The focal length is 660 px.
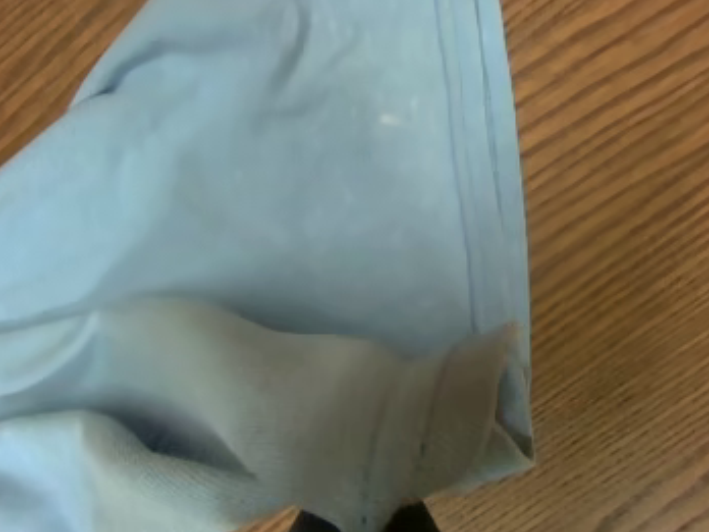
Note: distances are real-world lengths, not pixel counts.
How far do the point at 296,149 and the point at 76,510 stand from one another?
0.549 feet

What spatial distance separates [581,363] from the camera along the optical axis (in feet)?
0.816

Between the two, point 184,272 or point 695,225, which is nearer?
point 695,225

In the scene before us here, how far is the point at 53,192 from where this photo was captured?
266mm

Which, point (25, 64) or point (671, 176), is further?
point (25, 64)

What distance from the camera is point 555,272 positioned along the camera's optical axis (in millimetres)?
249

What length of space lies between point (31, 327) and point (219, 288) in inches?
3.11

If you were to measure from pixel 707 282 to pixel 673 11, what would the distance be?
0.330ft

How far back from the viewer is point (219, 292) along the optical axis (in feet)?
0.868

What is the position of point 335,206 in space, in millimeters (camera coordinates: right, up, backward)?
(-7, 23, -259)

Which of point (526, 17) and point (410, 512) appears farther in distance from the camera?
point (526, 17)

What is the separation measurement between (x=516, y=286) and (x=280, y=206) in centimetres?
9.7

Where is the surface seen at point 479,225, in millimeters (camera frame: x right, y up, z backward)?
(48, 16, -253)

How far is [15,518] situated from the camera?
26.7 cm

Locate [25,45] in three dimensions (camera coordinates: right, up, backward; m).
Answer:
(-0.137, 0.091, -0.276)

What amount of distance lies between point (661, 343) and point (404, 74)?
0.140 m

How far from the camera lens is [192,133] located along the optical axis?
0.859ft

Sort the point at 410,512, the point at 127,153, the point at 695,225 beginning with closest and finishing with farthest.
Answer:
the point at 410,512, the point at 695,225, the point at 127,153

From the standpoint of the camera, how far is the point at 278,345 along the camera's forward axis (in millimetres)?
255

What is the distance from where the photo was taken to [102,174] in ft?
0.867

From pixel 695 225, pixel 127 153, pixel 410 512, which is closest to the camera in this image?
pixel 410 512

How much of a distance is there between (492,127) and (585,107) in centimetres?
3.5

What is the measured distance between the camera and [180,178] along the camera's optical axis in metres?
0.263
